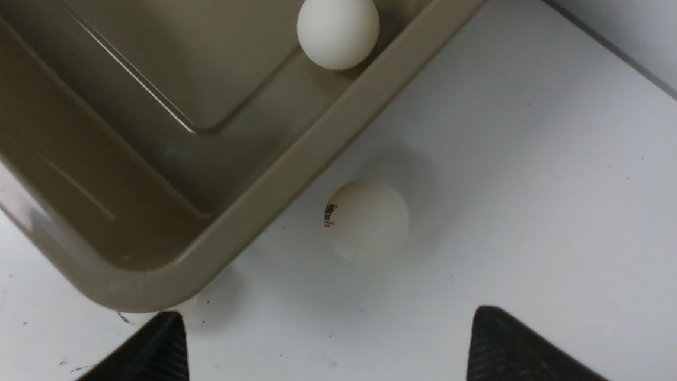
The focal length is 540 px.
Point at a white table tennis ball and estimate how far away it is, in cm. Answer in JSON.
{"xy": [338, 17], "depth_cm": 24.2}
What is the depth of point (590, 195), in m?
0.269
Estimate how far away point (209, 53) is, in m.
0.285
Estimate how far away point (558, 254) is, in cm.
26.8
